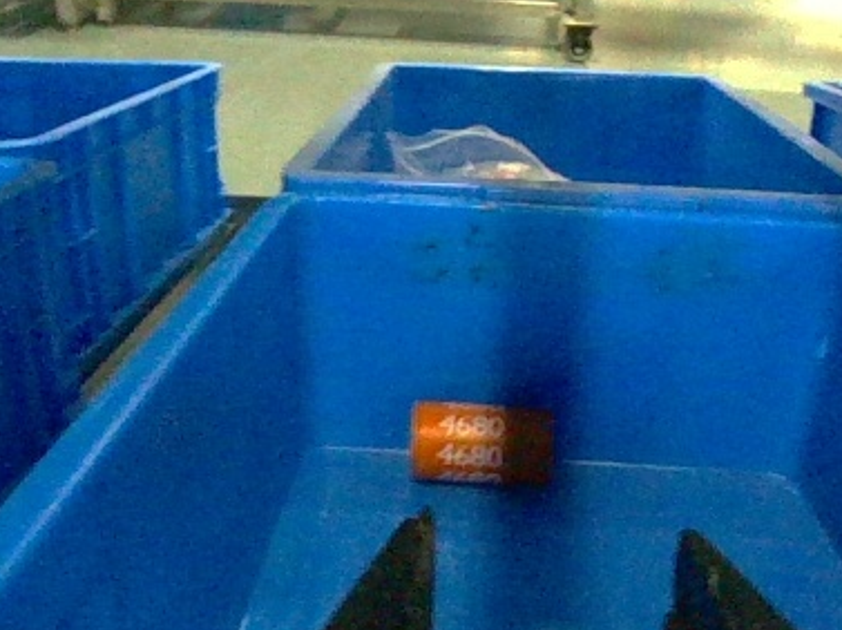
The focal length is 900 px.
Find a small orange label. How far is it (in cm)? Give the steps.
Position in the image: (481, 443)
Endpoints: (412, 442), (552, 442)
Size in pixels = 552 - 412 = 140 px
Real size ~ 7.8 cm
Distance = focal length * real size / size in pixels = 900 * 7.8 / 140 = 50.1 cm
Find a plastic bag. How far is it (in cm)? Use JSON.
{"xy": [454, 155], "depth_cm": 74.0}
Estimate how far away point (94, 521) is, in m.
0.24
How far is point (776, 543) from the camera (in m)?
0.47
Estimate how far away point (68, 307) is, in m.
0.61
